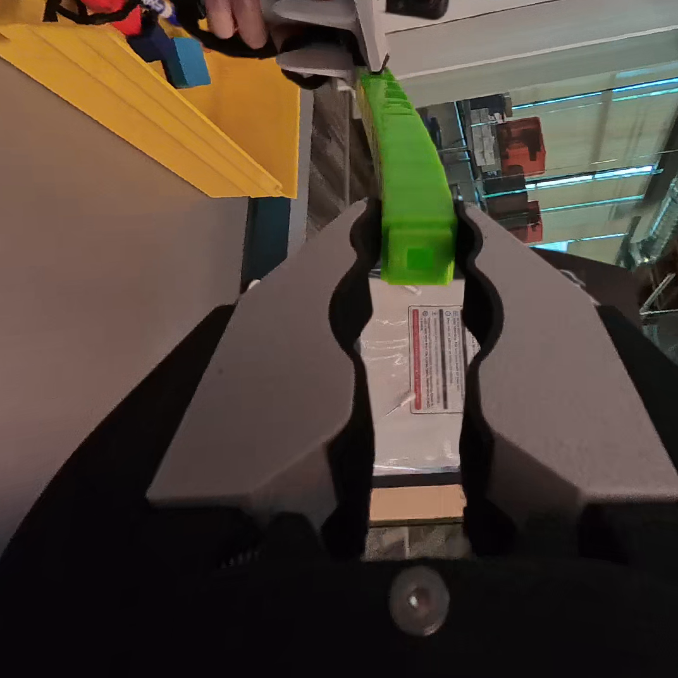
Q: Check if the point at [315, 149] is closer to camera than the point at [225, 529].
A: no
Q: Nearer to camera: the point at [303, 396], or the point at [446, 271]?
A: the point at [303, 396]
Q: From where the camera is, is the point at [216, 225] the more distant one compared to the point at [347, 258]?
A: yes
Q: What's the distance from my viewpoint to the point at [342, 250], in centimetres?
A: 10.8 centimeters
